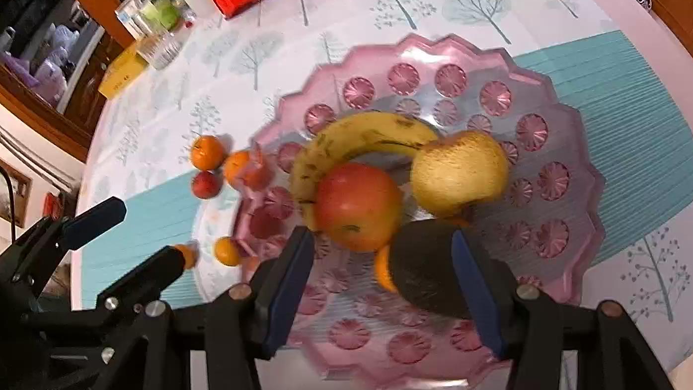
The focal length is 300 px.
quick one: does the pink fruit bowl seen at [352, 328] move right or left to get to the small orange seen at [206, 150]?
Left.
hey, in this photo is the small orange seen at [206, 150] on the left or right side of the yellow fruit seen at [460, 171]?
Left.
For moving the small orange seen at [206, 150] to the pink fruit bowl seen at [352, 328], state the direction in the image: up or down.
Down.
To get to the yellow fruit seen at [460, 171], which way along the depth axis does the small orange seen at [206, 150] move, closer to the camera or farther from it?
Closer.
Is the width of the yellow fruit seen at [460, 171] under 100 millimetres? (yes/no)
Yes.
